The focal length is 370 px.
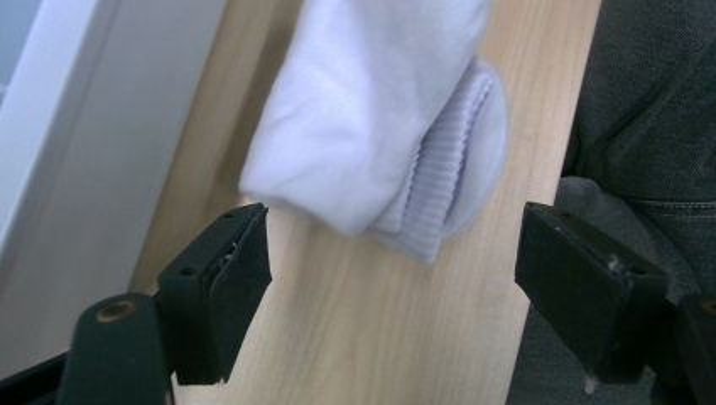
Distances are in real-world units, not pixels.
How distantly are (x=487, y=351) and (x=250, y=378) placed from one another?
99mm

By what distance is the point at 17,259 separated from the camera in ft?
0.235

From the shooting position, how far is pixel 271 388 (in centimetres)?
14.8

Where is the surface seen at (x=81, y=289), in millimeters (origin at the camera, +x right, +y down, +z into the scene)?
(-72, 23, 95)

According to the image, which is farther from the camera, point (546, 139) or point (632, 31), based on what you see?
point (632, 31)

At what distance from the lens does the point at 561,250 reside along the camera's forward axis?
0.265ft

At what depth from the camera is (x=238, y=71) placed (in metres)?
0.157

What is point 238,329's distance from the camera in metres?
0.079

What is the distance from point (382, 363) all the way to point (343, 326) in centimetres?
2.2

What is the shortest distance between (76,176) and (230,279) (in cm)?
5.0

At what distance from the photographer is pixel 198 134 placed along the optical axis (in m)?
0.153

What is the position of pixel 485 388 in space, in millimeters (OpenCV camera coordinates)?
(54, 79, 155)

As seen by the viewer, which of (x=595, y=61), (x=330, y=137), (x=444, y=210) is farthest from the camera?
(x=595, y=61)

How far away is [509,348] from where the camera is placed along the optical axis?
0.157 m

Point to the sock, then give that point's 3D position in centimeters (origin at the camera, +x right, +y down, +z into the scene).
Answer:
[380,118], at (0.8, -2.8, 12.3)

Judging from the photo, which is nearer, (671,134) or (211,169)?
(211,169)

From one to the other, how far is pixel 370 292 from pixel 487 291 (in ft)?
0.166

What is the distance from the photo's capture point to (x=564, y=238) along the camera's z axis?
0.080 meters
